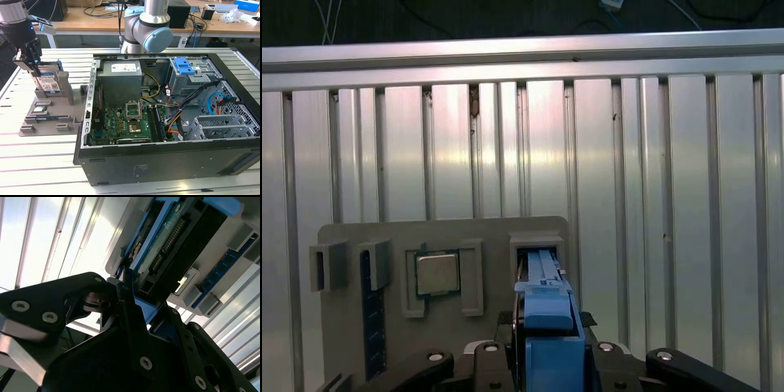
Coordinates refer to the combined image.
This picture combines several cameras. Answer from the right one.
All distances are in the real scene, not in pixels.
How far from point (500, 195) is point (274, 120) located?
0.205 m

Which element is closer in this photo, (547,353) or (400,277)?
(547,353)

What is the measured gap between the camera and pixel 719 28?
1.118 metres

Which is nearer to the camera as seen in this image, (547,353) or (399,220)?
(547,353)

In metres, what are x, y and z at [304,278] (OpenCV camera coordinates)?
(-0.185, 0.066, 0.273)

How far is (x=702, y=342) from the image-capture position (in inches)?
10.68

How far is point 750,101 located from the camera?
270 millimetres

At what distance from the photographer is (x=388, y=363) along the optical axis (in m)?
0.264

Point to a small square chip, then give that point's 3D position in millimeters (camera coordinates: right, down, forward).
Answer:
(438,275), at (-66, 58, 255)

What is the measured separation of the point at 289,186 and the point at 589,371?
0.284 meters

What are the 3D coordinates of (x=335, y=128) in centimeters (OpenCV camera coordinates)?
(-16.1, -6.2, 27.7)

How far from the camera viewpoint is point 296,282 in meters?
0.274

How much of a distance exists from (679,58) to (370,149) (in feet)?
0.896

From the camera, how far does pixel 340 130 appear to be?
274mm

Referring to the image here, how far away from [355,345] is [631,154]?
0.280 metres

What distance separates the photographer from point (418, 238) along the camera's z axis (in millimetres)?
263

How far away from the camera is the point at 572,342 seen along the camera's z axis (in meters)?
0.116

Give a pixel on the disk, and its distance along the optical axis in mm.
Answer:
[543,307], 123 mm
